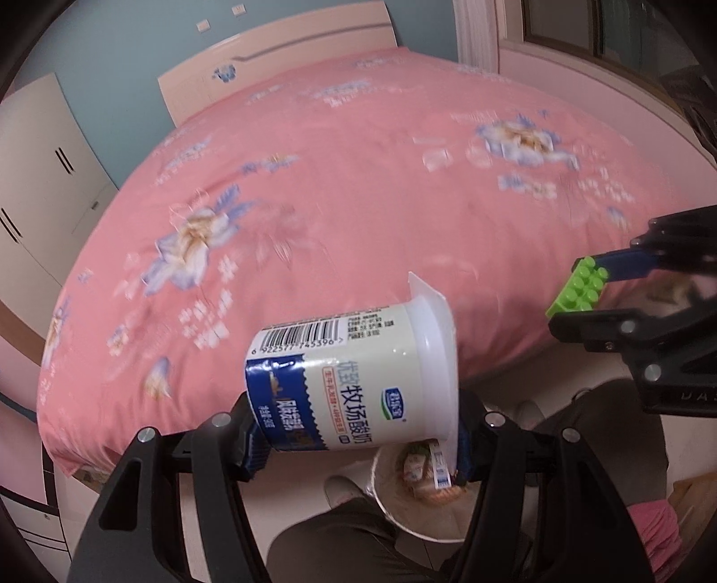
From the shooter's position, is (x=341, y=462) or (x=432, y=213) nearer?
(x=432, y=213)

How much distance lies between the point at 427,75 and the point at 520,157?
73.7cm

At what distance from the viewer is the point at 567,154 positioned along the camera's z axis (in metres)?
0.342

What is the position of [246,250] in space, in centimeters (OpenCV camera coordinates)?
(-13.7, -5.7, 30.5)

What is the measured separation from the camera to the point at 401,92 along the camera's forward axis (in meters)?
0.621

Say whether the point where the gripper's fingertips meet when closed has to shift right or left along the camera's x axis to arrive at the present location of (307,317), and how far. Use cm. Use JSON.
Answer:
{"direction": "left", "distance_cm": 4.5}

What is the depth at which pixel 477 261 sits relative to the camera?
0.724ft

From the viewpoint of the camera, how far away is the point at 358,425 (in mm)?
71

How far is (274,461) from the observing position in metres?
0.644

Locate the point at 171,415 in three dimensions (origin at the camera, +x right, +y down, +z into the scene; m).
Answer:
(-0.196, 0.121, 0.214)

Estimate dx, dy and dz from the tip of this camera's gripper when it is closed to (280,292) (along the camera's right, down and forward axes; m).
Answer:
(-0.077, -0.041, 0.123)

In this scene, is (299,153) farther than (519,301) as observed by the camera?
Yes

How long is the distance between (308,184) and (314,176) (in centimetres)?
2.3

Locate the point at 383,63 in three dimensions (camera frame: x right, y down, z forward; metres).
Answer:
(0.114, -1.204, 1.026)

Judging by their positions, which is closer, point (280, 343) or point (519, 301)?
point (280, 343)

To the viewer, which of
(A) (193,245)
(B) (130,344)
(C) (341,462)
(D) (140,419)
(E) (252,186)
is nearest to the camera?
(D) (140,419)

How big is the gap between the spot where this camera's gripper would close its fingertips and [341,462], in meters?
0.630

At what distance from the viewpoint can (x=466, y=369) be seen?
24.6cm

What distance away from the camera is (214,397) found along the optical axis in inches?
8.52

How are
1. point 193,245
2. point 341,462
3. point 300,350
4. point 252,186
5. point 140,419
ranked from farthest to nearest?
point 341,462
point 252,186
point 193,245
point 140,419
point 300,350

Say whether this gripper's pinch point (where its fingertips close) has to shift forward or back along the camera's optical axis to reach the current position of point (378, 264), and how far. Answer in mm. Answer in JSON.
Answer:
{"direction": "forward", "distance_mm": 110}

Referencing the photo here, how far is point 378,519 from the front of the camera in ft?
1.083

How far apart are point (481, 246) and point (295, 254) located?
187 millimetres

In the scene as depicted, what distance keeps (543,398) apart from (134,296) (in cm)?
95.1

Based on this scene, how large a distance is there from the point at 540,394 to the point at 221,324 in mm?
763

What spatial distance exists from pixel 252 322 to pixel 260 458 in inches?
7.41

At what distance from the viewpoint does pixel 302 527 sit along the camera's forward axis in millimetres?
266
